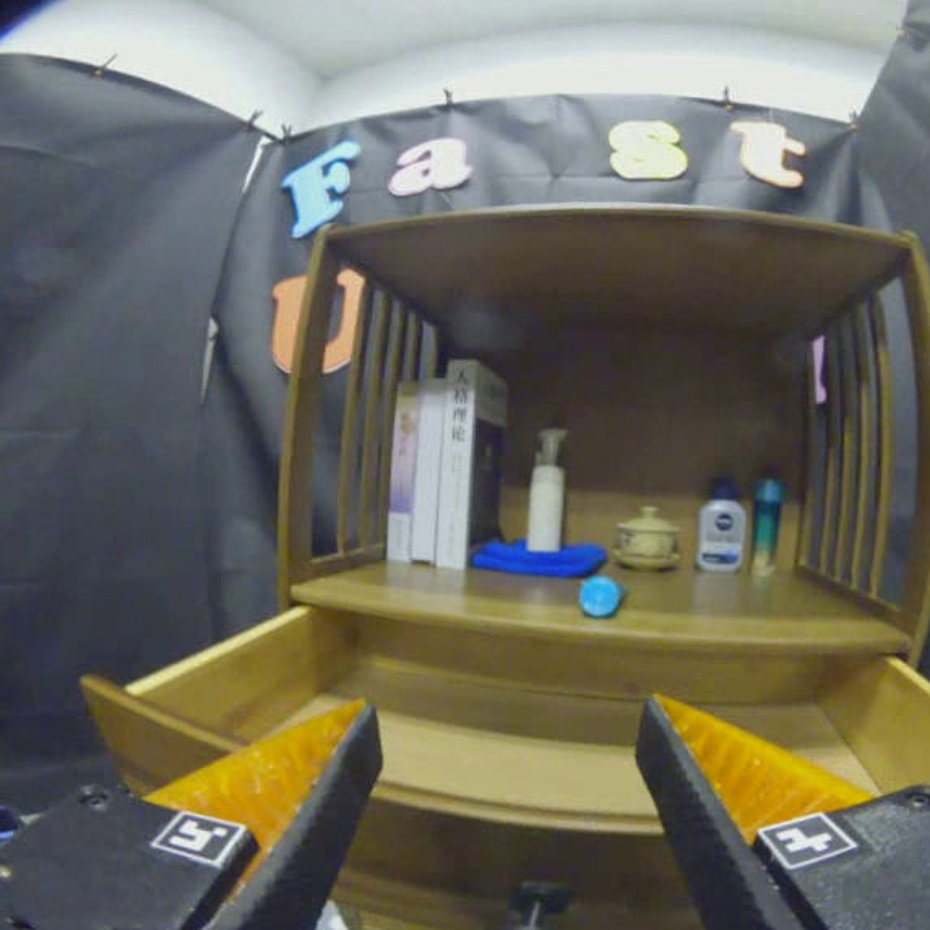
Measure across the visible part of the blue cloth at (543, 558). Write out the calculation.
Physical span ≈ 14.9 cm
Endpoints: (473, 555), (604, 562)
Apparent span = sqrt((604 - 473)^2 + (562 - 555)^2) = 131 px
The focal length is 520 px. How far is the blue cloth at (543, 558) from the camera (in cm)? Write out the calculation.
Distance from the camera = focal length * physical span / apparent span = 520 * 14.9 / 131 = 59.1 cm
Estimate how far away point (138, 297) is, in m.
0.870
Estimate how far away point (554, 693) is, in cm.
48.0
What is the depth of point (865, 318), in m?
0.433
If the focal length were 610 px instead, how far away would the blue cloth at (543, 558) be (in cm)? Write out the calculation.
Distance from the camera = focal length * physical span / apparent span = 610 * 14.9 / 131 = 69.4 cm
